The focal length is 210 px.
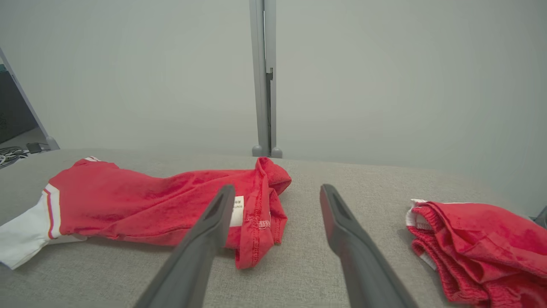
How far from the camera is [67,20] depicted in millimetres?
658

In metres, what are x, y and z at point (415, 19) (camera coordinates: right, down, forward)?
(0.358, -0.378, 0.508)

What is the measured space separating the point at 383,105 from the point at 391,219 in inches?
18.29

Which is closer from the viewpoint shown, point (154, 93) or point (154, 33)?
point (154, 33)

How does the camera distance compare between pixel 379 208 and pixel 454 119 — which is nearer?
pixel 379 208

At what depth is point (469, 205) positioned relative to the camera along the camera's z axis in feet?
0.829

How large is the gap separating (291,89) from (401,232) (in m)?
0.522

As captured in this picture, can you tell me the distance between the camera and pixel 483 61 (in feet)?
1.709

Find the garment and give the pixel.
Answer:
[149,201]

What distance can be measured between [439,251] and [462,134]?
2.009 ft

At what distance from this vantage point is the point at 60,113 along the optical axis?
0.856 meters

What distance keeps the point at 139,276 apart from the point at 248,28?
647 millimetres

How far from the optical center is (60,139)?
934 millimetres

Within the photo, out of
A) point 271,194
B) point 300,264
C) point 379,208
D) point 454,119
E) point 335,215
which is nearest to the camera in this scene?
point 335,215

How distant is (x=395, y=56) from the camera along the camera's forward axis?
558mm

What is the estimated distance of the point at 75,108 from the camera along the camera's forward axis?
832 millimetres

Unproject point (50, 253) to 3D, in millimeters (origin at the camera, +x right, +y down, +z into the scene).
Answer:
(-265, 99, 240)

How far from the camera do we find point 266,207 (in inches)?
8.64
